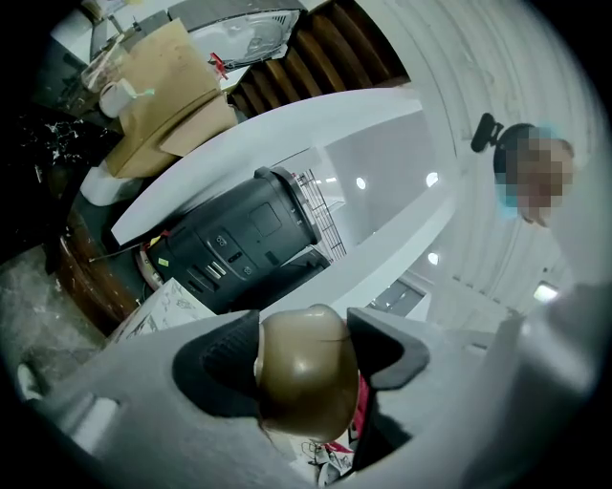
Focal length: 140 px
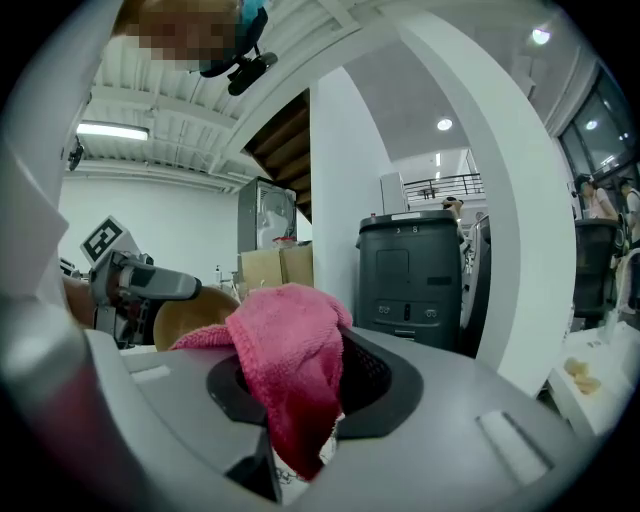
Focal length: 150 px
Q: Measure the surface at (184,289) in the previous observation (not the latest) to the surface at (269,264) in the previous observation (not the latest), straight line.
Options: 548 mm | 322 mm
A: 548 mm
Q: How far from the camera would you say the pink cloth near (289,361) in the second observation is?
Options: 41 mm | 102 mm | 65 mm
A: 65 mm
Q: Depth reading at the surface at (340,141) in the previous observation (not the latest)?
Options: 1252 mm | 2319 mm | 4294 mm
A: 4294 mm
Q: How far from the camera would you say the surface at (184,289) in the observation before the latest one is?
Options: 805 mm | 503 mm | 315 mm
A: 315 mm
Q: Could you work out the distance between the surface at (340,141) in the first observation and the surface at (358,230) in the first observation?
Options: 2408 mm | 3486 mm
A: 3486 mm
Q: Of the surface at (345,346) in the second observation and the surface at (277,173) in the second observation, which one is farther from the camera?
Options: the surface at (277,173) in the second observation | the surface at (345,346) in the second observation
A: the surface at (277,173) in the second observation
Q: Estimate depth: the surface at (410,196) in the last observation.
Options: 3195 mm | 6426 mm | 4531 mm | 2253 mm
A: 4531 mm
